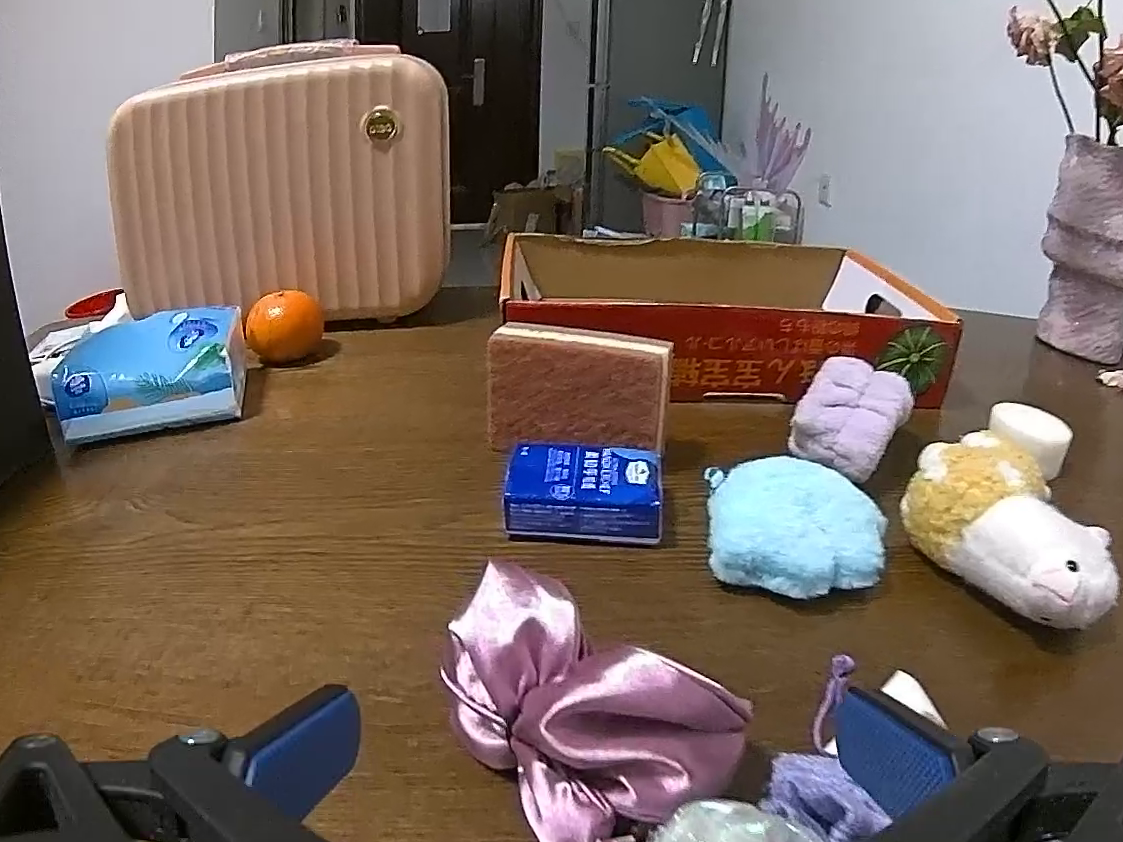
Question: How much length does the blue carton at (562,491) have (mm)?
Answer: Estimated 73 mm.

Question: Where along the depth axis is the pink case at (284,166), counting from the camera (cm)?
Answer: About 52.6 cm from the camera.

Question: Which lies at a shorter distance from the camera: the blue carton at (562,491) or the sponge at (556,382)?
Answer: The blue carton, it seems.

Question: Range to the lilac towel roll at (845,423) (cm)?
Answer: About 40.0 cm from the camera.

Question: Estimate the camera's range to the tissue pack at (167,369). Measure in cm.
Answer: Roughly 42.4 cm from the viewpoint.

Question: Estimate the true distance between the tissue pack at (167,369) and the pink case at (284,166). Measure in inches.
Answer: 8.5 in or so.

